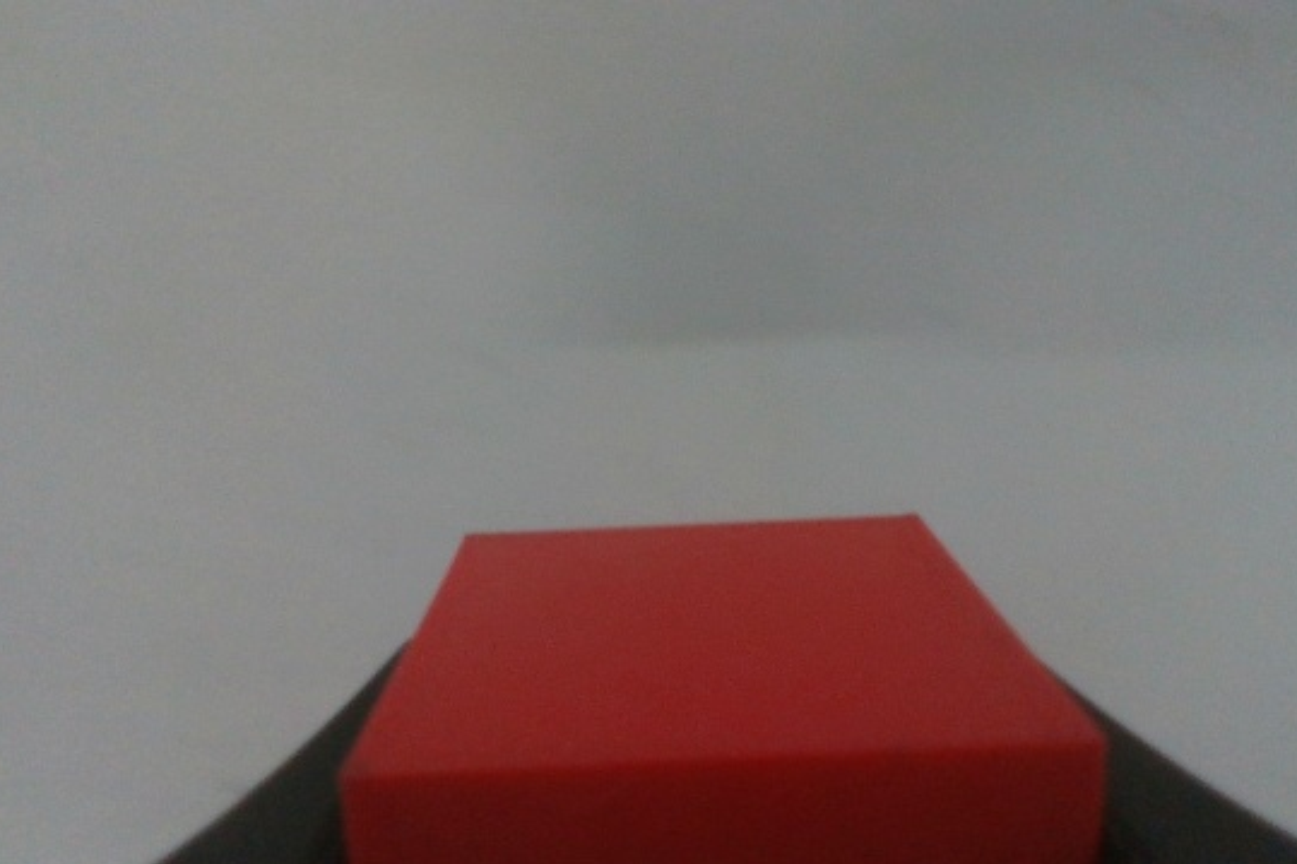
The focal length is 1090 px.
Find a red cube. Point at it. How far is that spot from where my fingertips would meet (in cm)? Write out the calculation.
Where the fingertips would meet: pixel (717, 700), depth ≈ 11.9 cm
Red cube: pixel (744, 694), depth ≈ 10.0 cm
Ahead = object depth - fingertip depth = 10.0 - 11.9 = -1.9 cm
Right of the fingertips ≈ 0.2 cm
Down from the fingertips ≈ -0.5 cm
Distance = sqrt(ahead^2 + right^2 + down^2) = sqrt((-1.9)^2 + 0.2^2 + (-0.5)^2) = 2.0 cm
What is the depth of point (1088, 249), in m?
0.194
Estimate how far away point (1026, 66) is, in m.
0.191
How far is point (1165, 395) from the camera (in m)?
0.197
